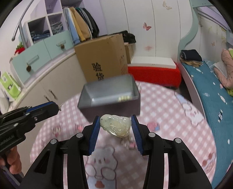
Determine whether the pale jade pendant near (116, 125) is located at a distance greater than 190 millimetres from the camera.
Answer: No.
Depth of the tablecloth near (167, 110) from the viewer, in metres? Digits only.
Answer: 0.213
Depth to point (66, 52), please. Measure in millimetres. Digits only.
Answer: 825
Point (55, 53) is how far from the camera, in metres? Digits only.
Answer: 0.694
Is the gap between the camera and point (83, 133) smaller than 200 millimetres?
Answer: Yes.
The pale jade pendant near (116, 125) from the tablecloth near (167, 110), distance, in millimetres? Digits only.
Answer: 172
